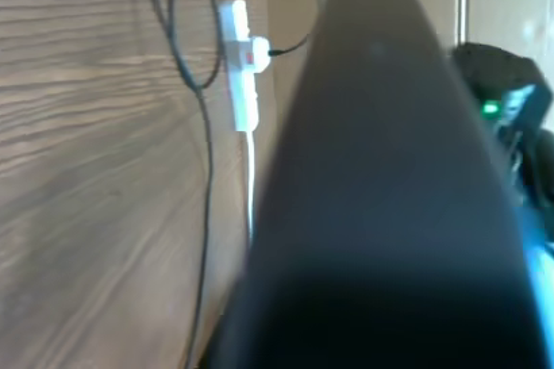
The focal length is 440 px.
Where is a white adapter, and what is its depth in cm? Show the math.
Location: (249, 58)
Opposite edges: (239, 0), (257, 122)
Span in the image = sqrt((257 - 239)^2 + (122 - 0)^2) = 123 px
Real span: about 19.9 cm
Depth = focal length * real span / span in the image = 440 * 19.9 / 123 = 71.2 cm
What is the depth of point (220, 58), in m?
0.640
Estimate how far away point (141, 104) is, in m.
0.406
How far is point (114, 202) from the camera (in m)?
0.358
